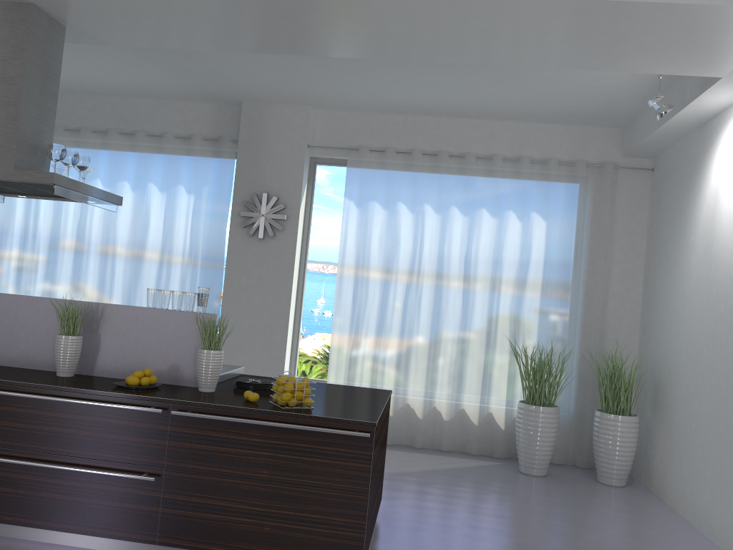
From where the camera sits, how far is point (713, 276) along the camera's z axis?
16.0ft

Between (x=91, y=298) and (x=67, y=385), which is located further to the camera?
(x=91, y=298)

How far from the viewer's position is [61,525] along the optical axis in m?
3.38

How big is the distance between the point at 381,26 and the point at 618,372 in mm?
3765

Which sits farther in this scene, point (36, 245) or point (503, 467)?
point (36, 245)

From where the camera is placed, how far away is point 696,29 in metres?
3.66

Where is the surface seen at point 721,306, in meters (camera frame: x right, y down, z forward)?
(2.63, 0.23, 4.70)

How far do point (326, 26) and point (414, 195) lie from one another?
9.23 feet

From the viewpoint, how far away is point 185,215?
22.8ft

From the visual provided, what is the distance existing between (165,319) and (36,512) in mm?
1233

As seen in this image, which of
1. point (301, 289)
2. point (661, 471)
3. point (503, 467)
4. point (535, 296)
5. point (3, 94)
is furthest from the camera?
point (301, 289)

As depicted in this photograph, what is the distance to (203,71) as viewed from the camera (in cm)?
606

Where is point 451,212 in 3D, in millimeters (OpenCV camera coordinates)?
(895, -661, 6701)

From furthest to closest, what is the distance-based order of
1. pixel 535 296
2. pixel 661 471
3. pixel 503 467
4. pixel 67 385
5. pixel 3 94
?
1. pixel 535 296
2. pixel 503 467
3. pixel 661 471
4. pixel 3 94
5. pixel 67 385

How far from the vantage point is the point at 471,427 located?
6515 millimetres

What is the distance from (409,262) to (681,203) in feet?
8.56

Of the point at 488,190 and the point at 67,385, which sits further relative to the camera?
the point at 488,190

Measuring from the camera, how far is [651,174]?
6527mm

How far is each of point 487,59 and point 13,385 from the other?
3580 mm

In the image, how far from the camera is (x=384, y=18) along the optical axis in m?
3.90

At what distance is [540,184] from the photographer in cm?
661

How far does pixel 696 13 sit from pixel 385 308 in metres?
4.02

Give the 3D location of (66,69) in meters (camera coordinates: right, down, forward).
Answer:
(-3.01, -2.06, 6.36)
